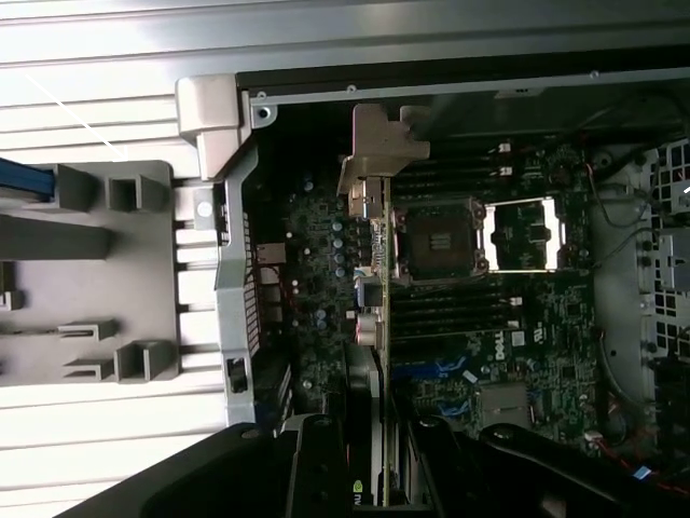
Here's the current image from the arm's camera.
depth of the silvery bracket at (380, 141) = 0.132 metres.
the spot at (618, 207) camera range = 0.405 metres.
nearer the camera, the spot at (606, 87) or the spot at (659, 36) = The spot at (606, 87).
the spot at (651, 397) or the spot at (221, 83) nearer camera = The spot at (221, 83).
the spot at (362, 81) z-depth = 0.235 metres.
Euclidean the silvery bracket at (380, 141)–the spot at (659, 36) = 0.428 metres.
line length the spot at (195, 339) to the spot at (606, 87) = 0.380 metres.
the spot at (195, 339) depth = 0.406 metres.
